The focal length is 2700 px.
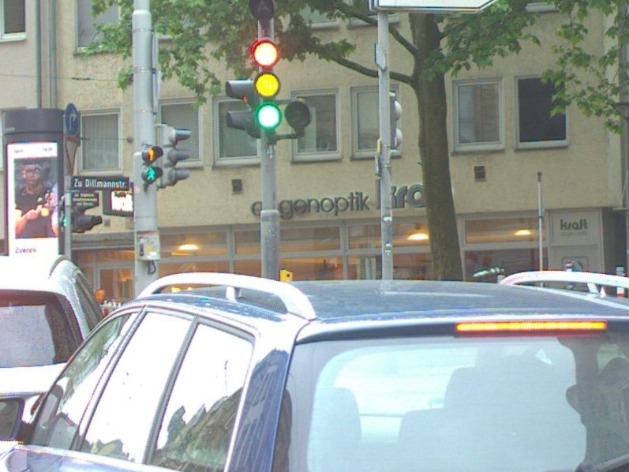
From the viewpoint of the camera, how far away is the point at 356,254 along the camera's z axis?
5987 cm

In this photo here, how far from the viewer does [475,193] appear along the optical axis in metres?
50.5

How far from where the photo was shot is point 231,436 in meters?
6.12

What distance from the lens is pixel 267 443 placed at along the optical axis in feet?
18.5

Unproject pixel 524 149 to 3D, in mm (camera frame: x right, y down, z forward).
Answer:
(4480, -1829, 57742)

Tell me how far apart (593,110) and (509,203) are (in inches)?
107

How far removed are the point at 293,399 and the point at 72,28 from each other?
58387mm

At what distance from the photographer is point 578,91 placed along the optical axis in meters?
62.7

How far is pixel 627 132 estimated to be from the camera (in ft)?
187

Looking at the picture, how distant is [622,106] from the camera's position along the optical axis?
51.6 meters

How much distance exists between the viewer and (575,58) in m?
57.5

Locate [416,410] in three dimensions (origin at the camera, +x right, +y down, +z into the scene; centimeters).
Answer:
(21, 36, 556)

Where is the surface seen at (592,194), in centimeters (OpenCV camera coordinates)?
(588, -87, 5715)

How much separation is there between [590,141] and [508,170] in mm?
1906

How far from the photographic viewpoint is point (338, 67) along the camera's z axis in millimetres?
59589
